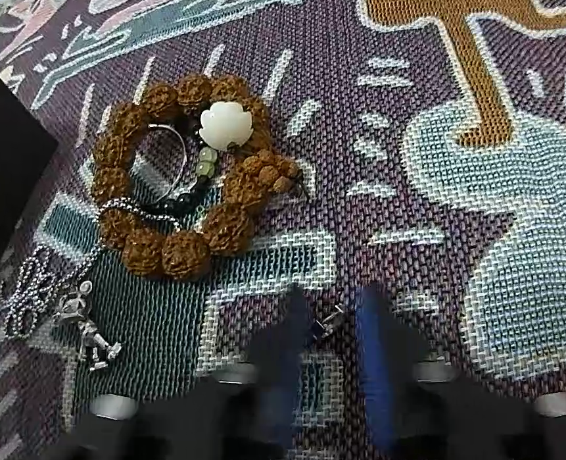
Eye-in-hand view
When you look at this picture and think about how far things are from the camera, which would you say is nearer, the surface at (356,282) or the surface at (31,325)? the surface at (356,282)
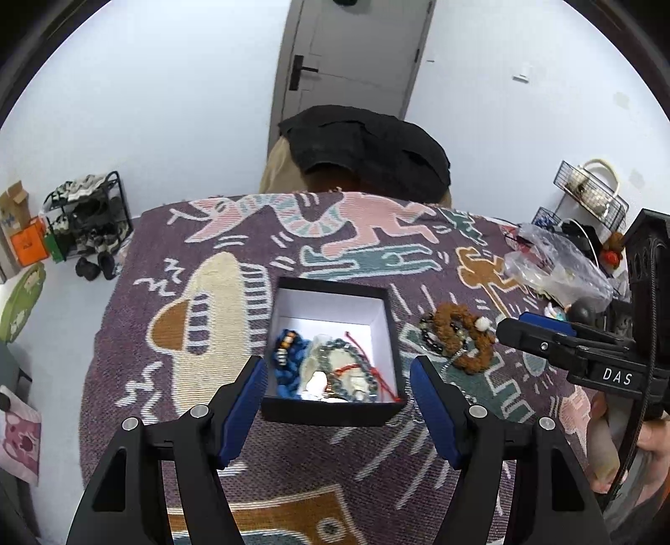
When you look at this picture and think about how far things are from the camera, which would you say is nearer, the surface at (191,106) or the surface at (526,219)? the surface at (526,219)
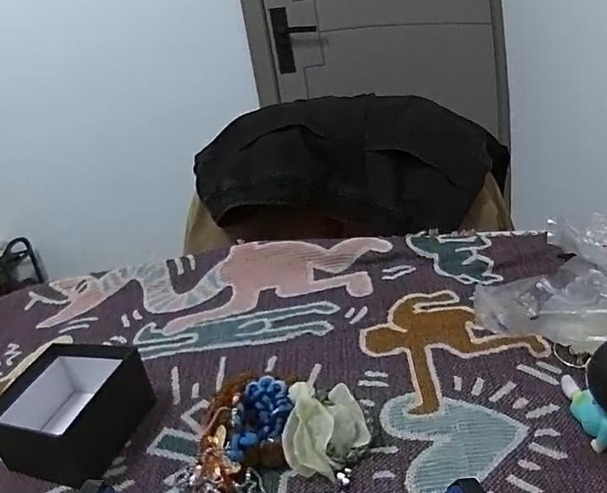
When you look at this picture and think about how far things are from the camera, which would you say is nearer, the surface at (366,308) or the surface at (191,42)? the surface at (366,308)
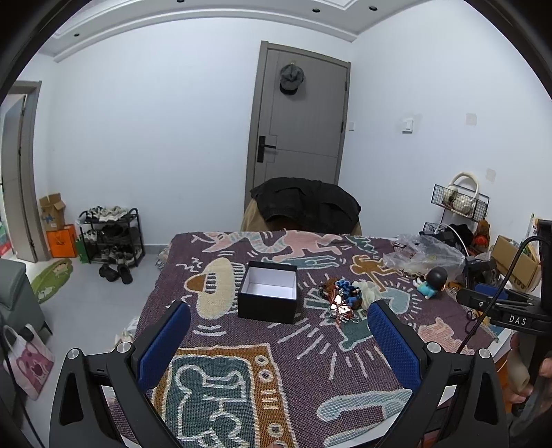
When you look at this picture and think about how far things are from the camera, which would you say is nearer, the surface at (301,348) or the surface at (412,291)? the surface at (301,348)
